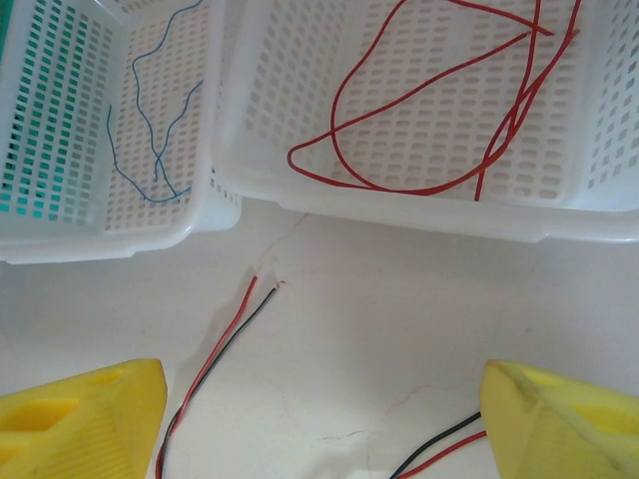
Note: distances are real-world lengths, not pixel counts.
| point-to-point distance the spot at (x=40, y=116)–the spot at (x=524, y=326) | 491 mm |
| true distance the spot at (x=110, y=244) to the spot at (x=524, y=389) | 282 mm |
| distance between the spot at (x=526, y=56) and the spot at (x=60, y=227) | 458 mm |
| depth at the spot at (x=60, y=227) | 406 mm |
